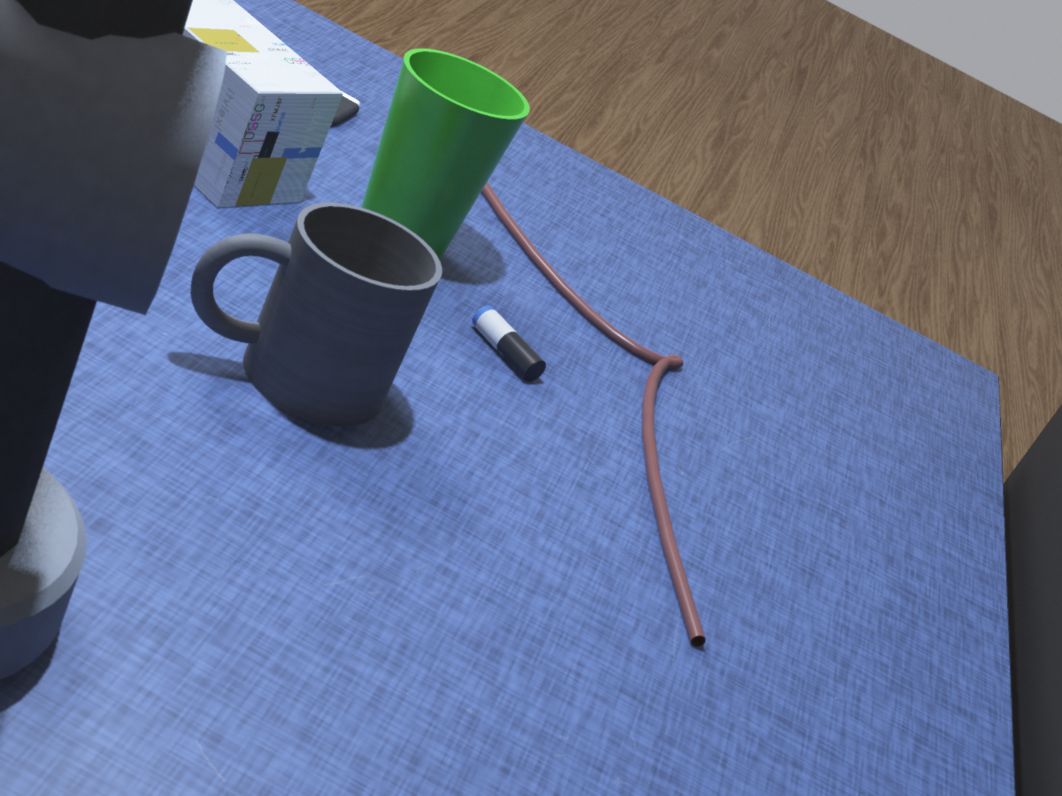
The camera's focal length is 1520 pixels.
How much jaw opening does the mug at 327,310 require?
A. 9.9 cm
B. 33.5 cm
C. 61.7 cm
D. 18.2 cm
A. 9.9 cm
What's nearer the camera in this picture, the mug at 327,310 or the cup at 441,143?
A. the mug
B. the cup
A. the mug
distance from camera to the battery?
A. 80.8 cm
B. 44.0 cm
A. 80.8 cm
